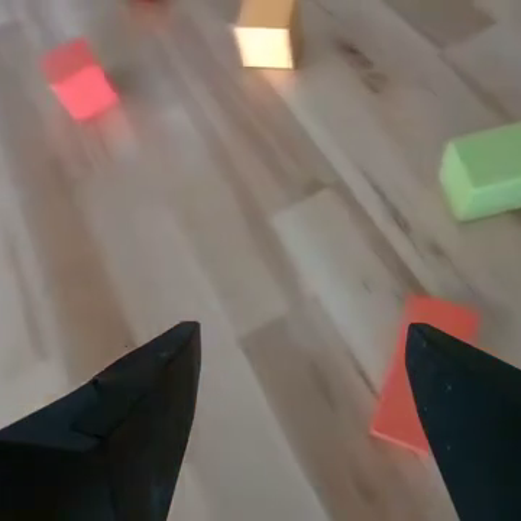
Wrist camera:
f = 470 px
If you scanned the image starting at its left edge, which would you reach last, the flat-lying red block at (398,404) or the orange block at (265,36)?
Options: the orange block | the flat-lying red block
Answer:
the flat-lying red block
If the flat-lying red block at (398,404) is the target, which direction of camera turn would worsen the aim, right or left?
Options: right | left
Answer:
left
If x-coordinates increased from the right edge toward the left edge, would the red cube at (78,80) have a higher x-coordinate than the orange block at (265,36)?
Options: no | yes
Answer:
yes
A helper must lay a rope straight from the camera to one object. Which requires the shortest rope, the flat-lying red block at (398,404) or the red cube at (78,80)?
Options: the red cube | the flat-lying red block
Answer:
the flat-lying red block
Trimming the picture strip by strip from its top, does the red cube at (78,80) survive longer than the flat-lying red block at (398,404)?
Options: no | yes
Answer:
no
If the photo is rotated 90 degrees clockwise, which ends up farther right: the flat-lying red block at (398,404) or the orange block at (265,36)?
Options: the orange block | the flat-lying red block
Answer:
the orange block
